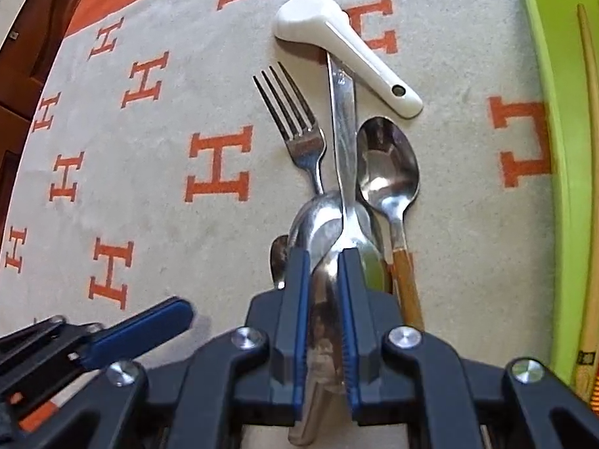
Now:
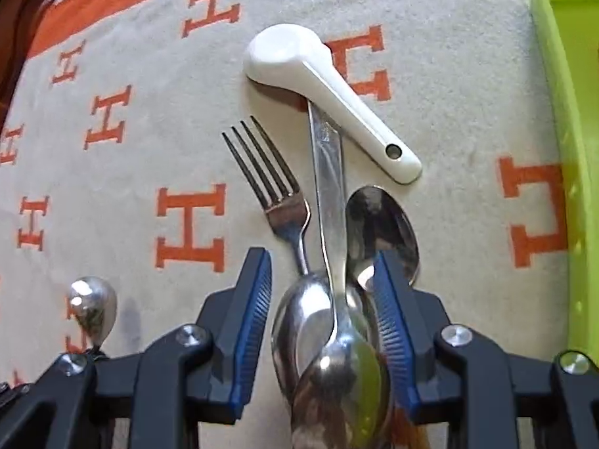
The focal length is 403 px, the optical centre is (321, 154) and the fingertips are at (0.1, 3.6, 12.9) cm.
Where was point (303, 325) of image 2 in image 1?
[314, 234]
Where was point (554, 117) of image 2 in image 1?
[537, 65]
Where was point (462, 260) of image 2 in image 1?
[457, 181]
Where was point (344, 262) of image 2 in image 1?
[354, 181]
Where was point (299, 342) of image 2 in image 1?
[311, 249]
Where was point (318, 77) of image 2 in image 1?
[337, 34]
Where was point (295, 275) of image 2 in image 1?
[311, 196]
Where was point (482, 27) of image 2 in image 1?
out of view
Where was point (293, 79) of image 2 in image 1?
[315, 36]
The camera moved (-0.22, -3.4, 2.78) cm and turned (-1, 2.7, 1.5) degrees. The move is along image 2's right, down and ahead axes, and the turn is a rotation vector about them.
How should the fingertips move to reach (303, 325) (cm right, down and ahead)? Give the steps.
Same point in image 1: (314, 234)
Lens distortion: too large to triangulate
Depth: about 14.2 cm
Right of the camera: about -0.7 cm
Down from the camera: about 6.4 cm
From the fingertips = (right, down, depth) - fingertips = (-0.7, 6.4, 14.2) - (0.1, 3.6, 12.9) = (-0.8, 2.8, 1.3) cm
Between the fingers? no
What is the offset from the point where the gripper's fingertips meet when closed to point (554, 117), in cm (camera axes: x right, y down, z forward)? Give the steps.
Same point in image 1: (537, 65)
Lens distortion: too large to triangulate
Depth: about 15.0 cm
Right of the camera: about 9.9 cm
Down from the camera: about -1.6 cm
From the fingertips = (right, down, depth) - fingertips = (9.9, -1.6, 15.0) - (0.1, 3.6, 12.9) = (9.8, -5.2, 2.1) cm
Between the fingers? no
